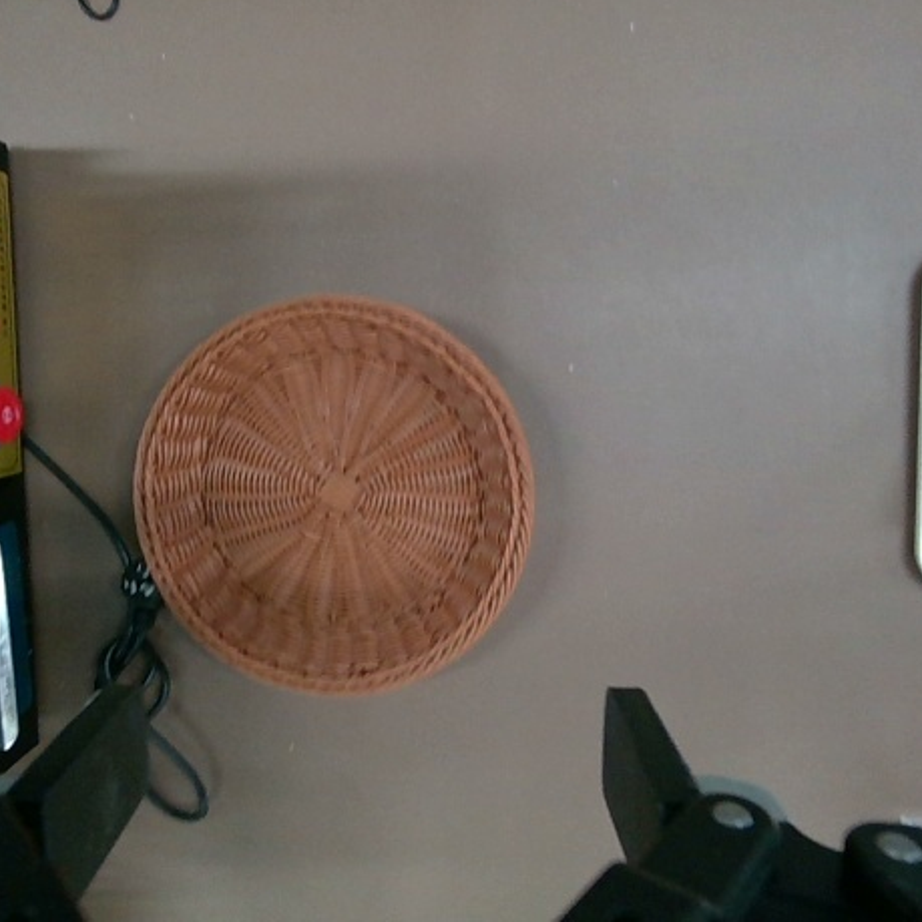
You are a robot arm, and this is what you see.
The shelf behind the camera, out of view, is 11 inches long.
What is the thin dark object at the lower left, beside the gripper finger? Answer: a bundled black cord
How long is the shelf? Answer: The shelf is 11 inches long.
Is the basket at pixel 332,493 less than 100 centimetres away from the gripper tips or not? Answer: yes
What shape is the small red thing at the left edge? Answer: The small red thing looks round.
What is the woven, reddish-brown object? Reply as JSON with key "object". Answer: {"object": "wicker basket"}
